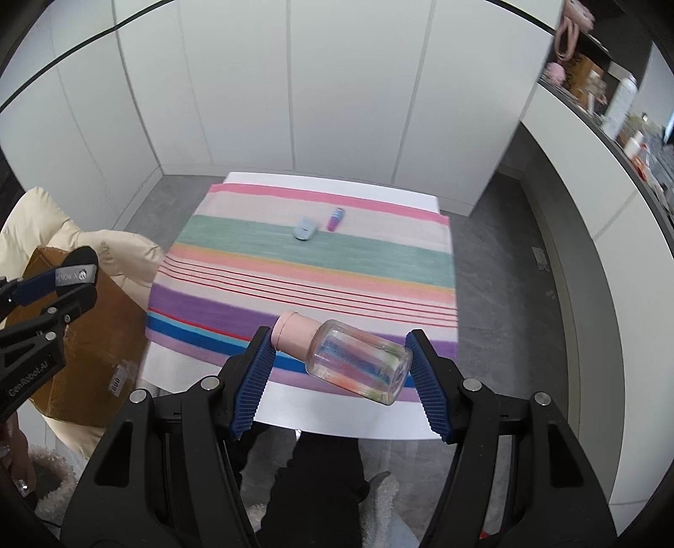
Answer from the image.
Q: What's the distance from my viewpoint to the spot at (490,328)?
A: Maybe 91.0 cm.
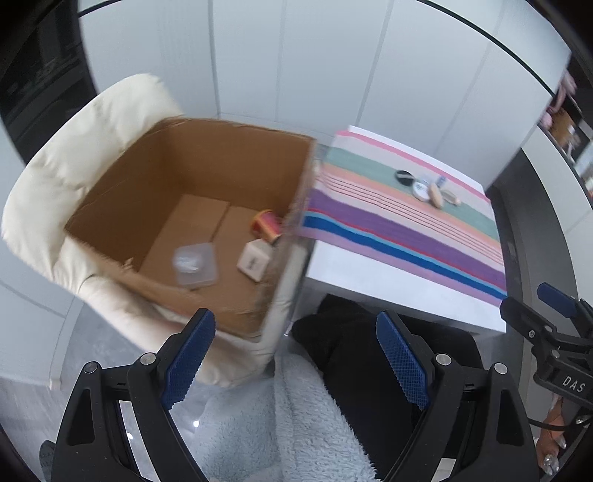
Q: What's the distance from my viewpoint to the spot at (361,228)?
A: Maybe 45.4 cm.
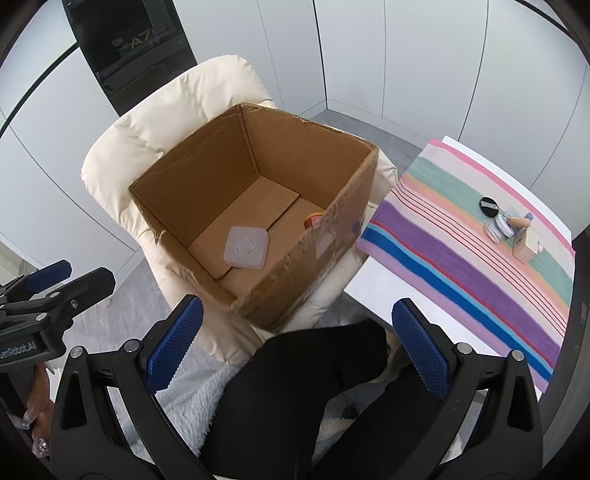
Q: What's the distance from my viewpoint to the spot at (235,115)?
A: Maybe 40.2 cm.
